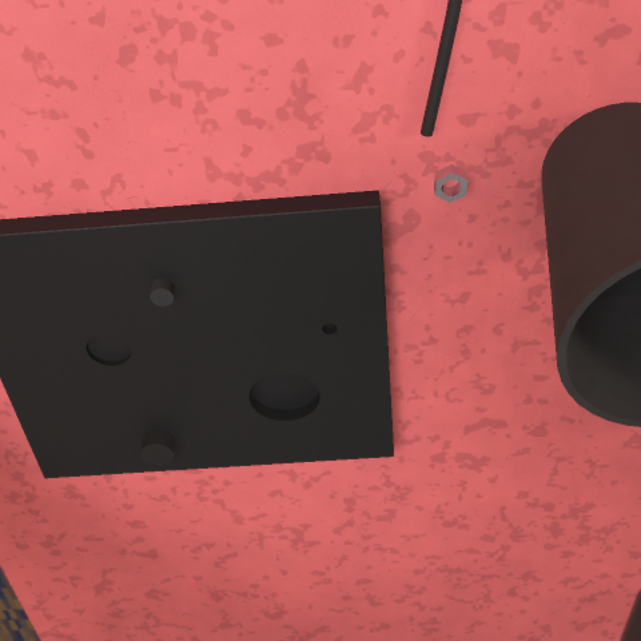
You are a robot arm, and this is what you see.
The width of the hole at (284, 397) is 3.5 centimetres.
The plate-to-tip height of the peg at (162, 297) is 0.7 centimetres.
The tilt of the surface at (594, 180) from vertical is 7°.
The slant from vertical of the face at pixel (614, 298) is 7°.
